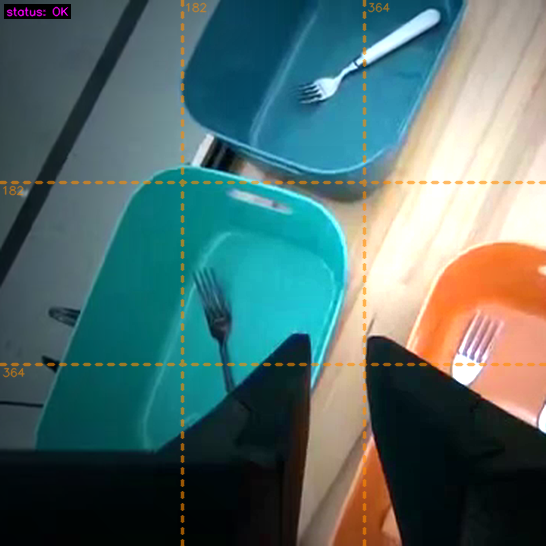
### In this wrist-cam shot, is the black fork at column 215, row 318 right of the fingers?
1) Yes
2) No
2) No

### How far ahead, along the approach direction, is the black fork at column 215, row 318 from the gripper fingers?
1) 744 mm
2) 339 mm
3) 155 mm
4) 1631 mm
2) 339 mm

